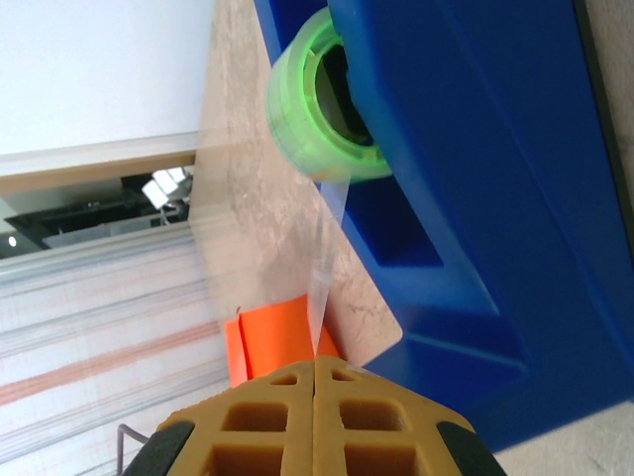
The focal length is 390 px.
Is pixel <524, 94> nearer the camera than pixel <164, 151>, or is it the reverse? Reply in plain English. Pixel <524, 94>, it seems.
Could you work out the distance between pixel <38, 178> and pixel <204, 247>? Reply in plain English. The distance is about 31.1 centimeters.
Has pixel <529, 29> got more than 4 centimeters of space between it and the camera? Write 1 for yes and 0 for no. 1
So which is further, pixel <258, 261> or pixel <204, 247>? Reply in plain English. Pixel <204, 247> is further away.
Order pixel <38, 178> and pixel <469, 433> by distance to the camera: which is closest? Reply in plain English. Going with pixel <469, 433>.
